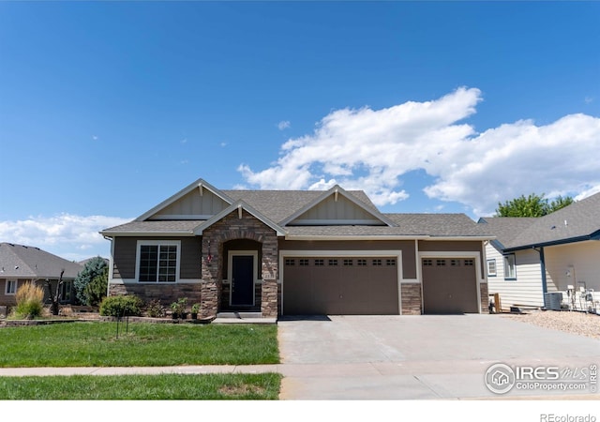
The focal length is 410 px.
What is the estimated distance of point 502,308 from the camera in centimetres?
2077

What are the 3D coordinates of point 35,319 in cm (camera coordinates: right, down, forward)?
(-934, 382, 1447)

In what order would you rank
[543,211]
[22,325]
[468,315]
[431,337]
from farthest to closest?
1. [543,211]
2. [468,315]
3. [22,325]
4. [431,337]

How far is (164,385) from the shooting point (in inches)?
246

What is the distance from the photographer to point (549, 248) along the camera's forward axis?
18.8m

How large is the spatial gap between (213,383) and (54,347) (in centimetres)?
538

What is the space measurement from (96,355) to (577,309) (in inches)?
709

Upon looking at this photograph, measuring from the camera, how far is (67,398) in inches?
226

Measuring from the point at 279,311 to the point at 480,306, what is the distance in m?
8.38

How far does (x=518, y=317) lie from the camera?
15.6 meters

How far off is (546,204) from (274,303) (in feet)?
138

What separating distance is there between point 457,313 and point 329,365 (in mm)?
10983

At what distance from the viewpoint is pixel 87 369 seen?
7691 mm

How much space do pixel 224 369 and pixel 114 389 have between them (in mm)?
1996

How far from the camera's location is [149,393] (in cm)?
583

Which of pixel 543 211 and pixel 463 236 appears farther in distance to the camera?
pixel 543 211

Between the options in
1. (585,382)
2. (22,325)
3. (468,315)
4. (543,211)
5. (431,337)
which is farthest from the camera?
(543,211)

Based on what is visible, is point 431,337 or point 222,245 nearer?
point 431,337

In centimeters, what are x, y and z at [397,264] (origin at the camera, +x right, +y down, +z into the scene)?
(396, 220, 1675)

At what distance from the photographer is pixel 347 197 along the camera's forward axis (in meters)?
18.1

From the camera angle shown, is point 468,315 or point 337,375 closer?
point 337,375

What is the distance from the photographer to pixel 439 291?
17234 mm

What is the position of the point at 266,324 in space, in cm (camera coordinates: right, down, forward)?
(-111, 376, 1364)
